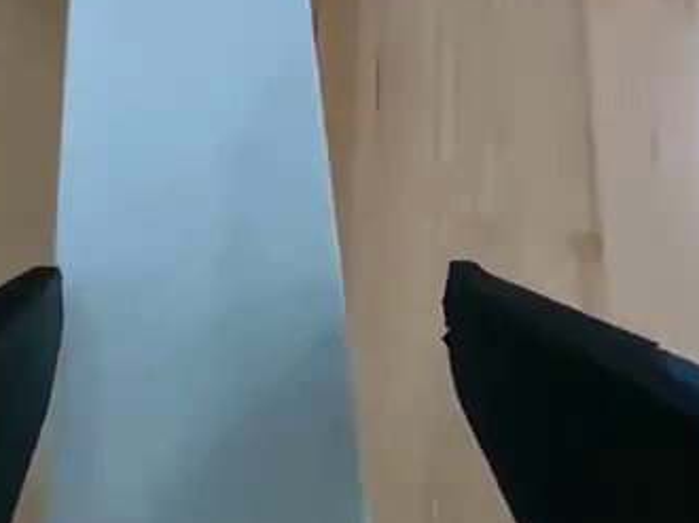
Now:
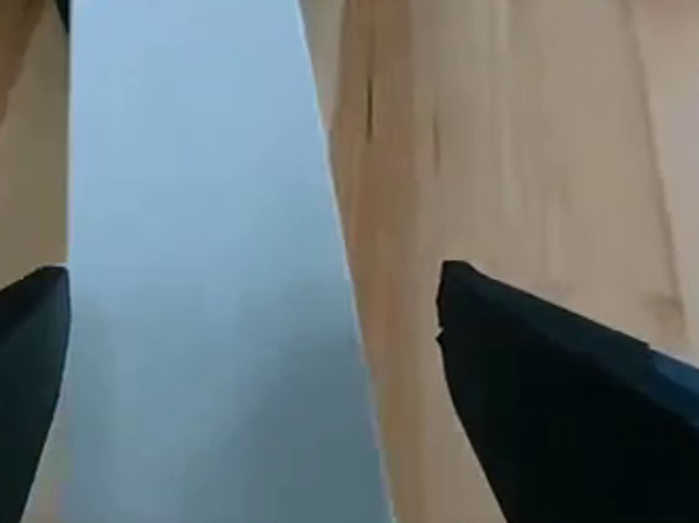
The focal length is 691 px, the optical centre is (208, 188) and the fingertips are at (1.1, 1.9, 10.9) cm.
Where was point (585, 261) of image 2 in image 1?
[515, 203]
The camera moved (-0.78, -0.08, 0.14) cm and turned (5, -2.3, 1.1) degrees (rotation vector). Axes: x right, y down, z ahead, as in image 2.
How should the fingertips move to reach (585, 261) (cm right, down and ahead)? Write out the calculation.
Same point in image 1: (515, 203)
Lens distortion: small
Corrected for the turn = (515, 203) rotated by (-5, 2.3, -1.1) degrees = (551, 258)
Parallax in x = 551 - 585 = -34 px
Pixels from centre = 551 - 208 = 343 px
Depth = (focal length * move right - pixels from centre * move ahead) / parallax = (691 * (-0.78) - 343 * 0.14) / (-34) = (-538.98 - 48.02) / (-34) = -587 / (-34) = 17.3 cm
Right of the camera = (x - centre x) * depth / focal length = (585 - 208) * 17.3 / 691 = 9.4 cm
Down from the camera = (y - centre y) * depth / focal length = (261 - 188) * 17.3 / 691 = 1.8 cm
From the fingertips = (right, down, depth) - fingertips = (9.4, 1.8, 17.3) - (1.1, 1.9, 10.9) = (8.3, -0.1, 6.4) cm
If I closed now, would that point be between the fingertips? no
